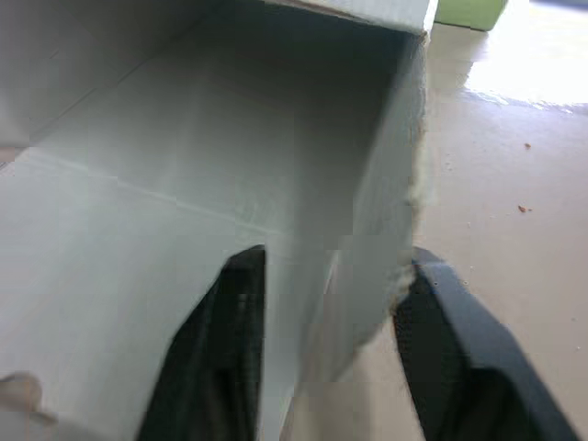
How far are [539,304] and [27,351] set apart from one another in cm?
16.9

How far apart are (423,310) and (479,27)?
0.32 m

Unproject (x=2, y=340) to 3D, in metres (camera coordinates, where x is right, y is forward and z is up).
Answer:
(-0.084, 0.101, -0.034)

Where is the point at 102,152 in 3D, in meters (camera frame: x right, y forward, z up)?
(-0.085, 0.157, 0.030)

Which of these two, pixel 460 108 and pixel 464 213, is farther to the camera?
pixel 460 108

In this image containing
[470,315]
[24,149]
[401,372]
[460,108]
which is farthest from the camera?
[460,108]

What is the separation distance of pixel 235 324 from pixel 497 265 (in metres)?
0.12

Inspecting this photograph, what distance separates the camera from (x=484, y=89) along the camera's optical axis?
23.5 cm

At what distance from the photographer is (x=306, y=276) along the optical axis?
4.97 inches

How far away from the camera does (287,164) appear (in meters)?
0.17

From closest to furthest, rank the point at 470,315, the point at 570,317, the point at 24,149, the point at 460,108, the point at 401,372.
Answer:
the point at 470,315, the point at 401,372, the point at 570,317, the point at 24,149, the point at 460,108

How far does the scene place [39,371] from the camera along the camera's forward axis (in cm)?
9.6

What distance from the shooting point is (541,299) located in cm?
13.3

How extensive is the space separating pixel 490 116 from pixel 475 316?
7.52 inches

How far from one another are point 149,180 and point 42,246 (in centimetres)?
4.6

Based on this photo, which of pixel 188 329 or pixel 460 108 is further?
pixel 460 108

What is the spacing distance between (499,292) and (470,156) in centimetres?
8.2

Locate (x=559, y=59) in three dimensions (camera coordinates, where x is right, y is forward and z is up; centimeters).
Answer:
(21.0, 28.5, 13.0)

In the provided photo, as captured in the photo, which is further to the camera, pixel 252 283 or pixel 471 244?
pixel 471 244

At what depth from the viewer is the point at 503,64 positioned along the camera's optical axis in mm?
264

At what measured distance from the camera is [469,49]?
272 mm

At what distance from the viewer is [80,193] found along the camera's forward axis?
142mm

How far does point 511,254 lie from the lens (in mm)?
146
